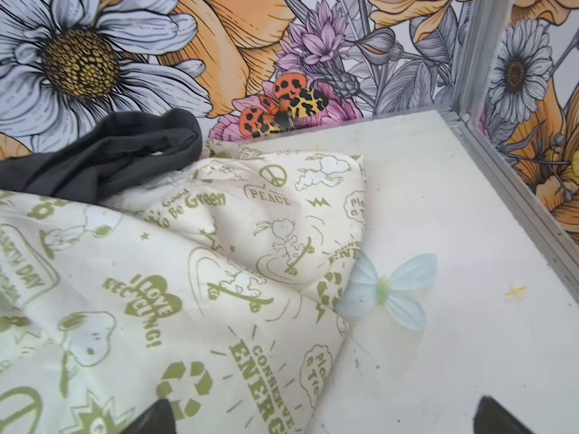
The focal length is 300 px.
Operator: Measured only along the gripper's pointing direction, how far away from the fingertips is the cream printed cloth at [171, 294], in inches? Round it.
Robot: 4 inches.
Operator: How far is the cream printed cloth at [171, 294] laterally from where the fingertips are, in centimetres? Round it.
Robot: Left: 10 centimetres.
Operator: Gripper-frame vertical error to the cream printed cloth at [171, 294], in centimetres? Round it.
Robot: Down: 4 centimetres.
